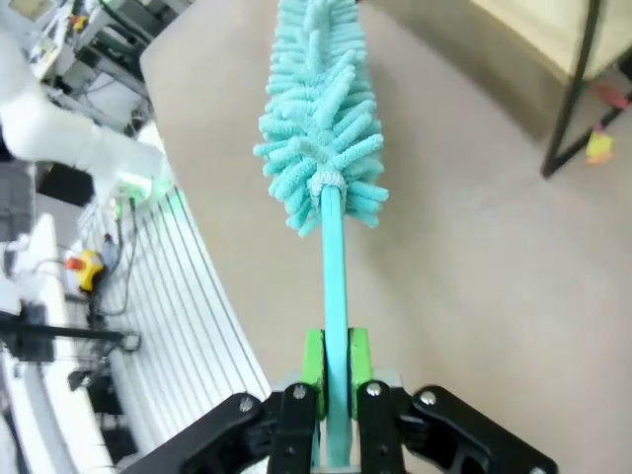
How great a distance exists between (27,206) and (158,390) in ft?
9.064

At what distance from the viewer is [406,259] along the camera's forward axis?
364 mm

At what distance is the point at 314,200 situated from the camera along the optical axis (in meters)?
0.168

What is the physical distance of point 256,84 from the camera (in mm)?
548

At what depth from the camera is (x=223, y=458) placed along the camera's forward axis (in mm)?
86

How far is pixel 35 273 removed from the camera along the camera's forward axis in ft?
2.775

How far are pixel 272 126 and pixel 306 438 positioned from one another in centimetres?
13.4

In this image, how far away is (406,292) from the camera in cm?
35.8

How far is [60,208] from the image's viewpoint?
6.687ft

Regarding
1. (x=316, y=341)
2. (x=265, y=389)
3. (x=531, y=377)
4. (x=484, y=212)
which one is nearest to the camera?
(x=316, y=341)

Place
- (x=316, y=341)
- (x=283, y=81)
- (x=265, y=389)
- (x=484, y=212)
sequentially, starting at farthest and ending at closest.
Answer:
(x=265, y=389), (x=484, y=212), (x=283, y=81), (x=316, y=341)

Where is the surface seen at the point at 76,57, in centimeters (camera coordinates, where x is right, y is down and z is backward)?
(-136.1, -112.3, -161.6)

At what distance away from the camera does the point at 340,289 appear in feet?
0.457

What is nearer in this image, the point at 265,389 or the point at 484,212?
the point at 484,212

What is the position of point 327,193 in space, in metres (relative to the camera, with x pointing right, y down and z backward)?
(0.009, -0.023, -0.155)

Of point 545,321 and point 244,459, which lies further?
point 545,321

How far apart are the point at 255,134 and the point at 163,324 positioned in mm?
454

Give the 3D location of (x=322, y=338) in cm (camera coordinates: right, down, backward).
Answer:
(0.6, 3.5, -13.4)

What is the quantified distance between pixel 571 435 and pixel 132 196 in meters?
0.932

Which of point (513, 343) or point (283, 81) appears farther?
point (513, 343)

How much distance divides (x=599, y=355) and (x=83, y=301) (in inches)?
43.25

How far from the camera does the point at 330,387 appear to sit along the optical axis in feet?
0.400

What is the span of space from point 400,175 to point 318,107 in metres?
0.242
